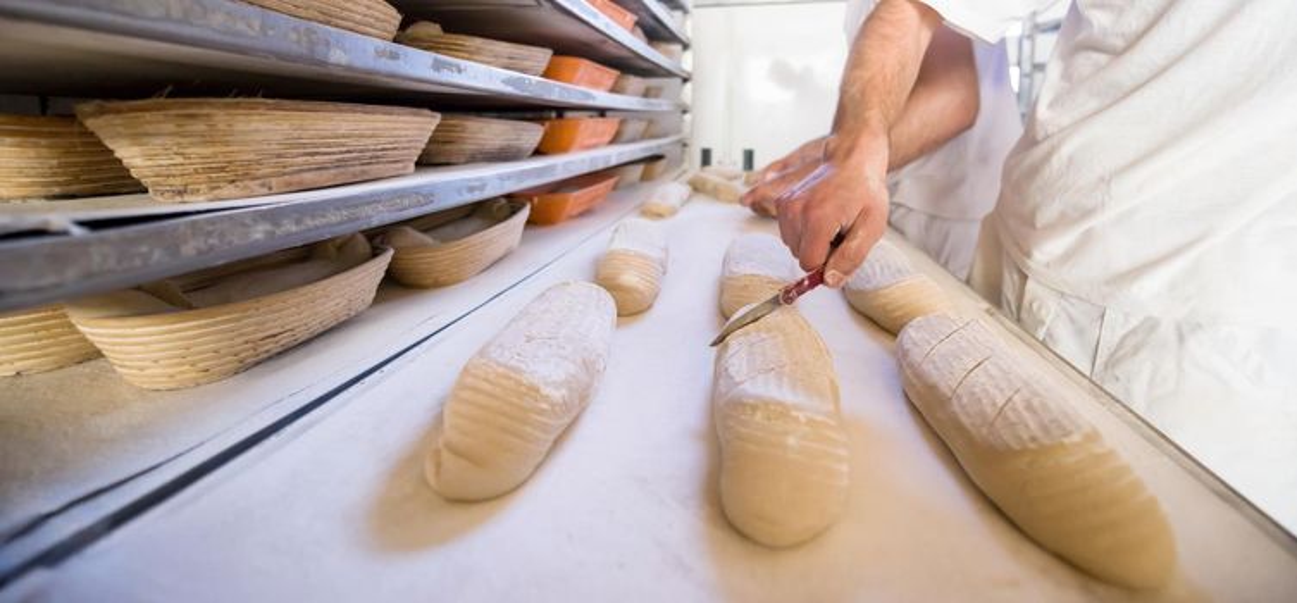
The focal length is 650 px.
**distance camera the wicker proofing basket at pixel [255, 143]**
637mm

